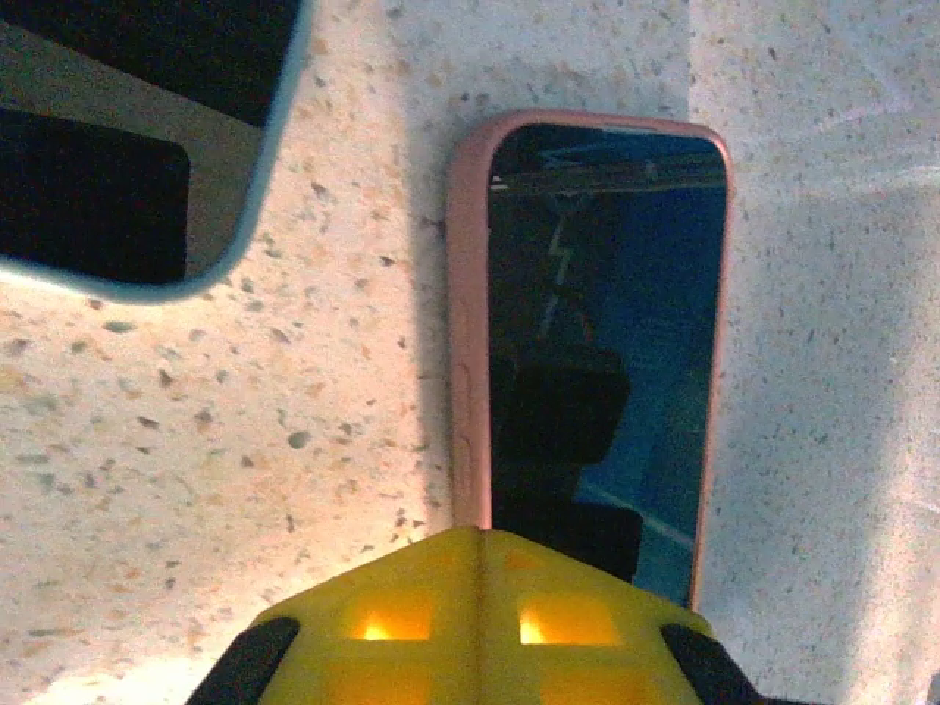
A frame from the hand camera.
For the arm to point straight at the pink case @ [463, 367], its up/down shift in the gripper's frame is 2 centimetres up.
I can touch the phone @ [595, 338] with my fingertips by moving 3 centimetres to the right, 2 centimetres up and 5 centimetres forward.
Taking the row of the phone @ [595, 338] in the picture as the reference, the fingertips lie below it.
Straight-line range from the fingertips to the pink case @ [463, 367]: 3 centimetres.
